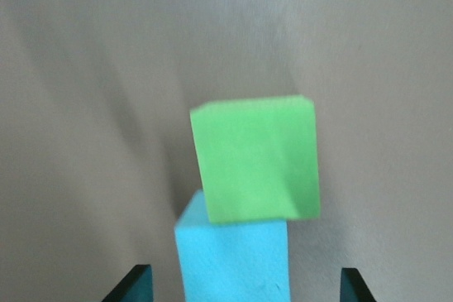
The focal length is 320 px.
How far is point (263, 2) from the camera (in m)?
0.20
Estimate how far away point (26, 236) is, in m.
0.23
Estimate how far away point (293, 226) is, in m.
0.23
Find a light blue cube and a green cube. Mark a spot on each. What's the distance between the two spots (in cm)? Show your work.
Light blue cube: at (236, 263), depth: about 17.3 cm
Green cube: at (255, 160), depth: about 16.1 cm
Offset in the image plane: about 5.7 cm
Depth offset = 17.3 - 16.1 = 1.2 cm
Straight-line distance = sqrt(offset in the image plane^2 + depth offset^2) = sqrt(5.7^2 + 1.2^2) = 5.8 cm
